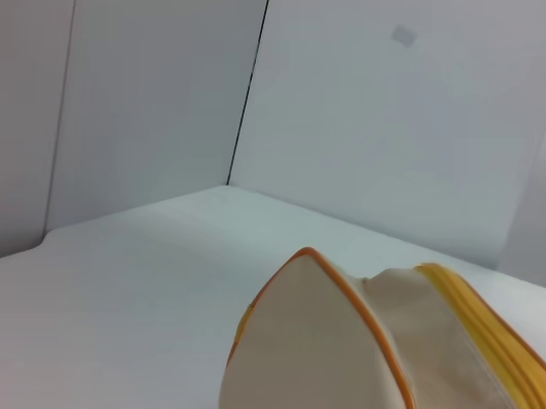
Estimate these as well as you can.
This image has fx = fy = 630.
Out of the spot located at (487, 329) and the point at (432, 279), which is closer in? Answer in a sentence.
I'd say the spot located at (487, 329).
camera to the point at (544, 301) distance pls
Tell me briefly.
Approximately 30.6 inches.
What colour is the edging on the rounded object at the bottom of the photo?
The edging is orange and yellow.
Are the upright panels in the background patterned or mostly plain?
The upright panels are mostly plain, with a small faint grey patch on one of them.
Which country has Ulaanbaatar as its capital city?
Ulaanbaatar is the capital city of Mongolia.
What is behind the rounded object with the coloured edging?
A pale surface and upright panels
